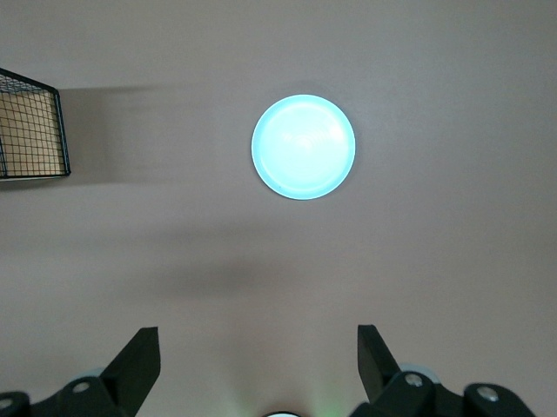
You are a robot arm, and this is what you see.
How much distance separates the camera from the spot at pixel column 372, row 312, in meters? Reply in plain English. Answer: In camera coordinates, the spot at pixel column 372, row 312 has a depth of 0.655m.
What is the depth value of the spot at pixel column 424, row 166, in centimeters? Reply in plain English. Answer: The distance from the camera to the spot at pixel column 424, row 166 is 61.5cm.
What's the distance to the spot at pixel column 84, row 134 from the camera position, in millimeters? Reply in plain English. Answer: The depth of the spot at pixel column 84, row 134 is 617mm.
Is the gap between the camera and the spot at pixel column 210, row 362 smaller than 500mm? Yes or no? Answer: No
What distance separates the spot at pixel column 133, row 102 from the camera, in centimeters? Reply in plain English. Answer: From where the picture was taken, the spot at pixel column 133, row 102 is about 60.8cm away.
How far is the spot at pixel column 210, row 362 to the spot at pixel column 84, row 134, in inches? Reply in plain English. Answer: As the crow flies, the spot at pixel column 210, row 362 to the spot at pixel column 84, row 134 is 19.8in.
